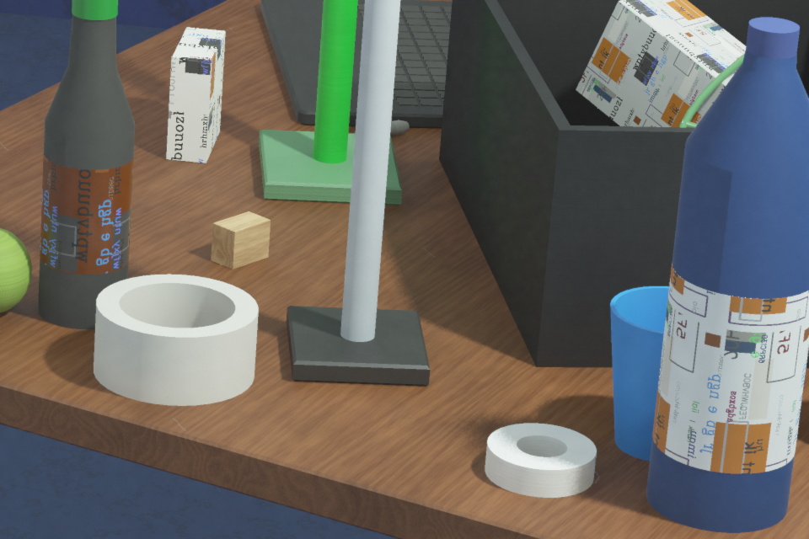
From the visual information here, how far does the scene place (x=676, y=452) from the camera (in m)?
2.04

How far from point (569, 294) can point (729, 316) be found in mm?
263

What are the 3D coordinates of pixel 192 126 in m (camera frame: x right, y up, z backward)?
(-0.162, 0.109, -2.561)

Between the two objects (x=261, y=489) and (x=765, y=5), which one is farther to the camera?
(x=765, y=5)

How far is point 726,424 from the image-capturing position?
6.608ft

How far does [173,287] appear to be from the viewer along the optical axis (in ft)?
7.29

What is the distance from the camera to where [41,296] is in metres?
2.27

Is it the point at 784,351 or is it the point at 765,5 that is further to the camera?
the point at 765,5

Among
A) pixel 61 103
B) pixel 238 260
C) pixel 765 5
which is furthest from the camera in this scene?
pixel 765 5

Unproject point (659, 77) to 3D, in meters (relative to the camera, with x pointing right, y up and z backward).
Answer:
(0.187, 0.142, -2.460)

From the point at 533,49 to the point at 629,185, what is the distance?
15.46 inches

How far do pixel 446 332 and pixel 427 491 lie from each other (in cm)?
25.4

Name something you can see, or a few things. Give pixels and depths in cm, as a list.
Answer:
- block (240, 240): 237.2 cm
- box (195, 95): 255.1 cm

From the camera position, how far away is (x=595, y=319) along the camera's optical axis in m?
2.25

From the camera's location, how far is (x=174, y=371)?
214.5 centimetres

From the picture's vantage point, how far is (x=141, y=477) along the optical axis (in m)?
4.23

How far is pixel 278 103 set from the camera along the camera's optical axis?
106.91 inches

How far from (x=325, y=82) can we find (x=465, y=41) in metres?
0.11
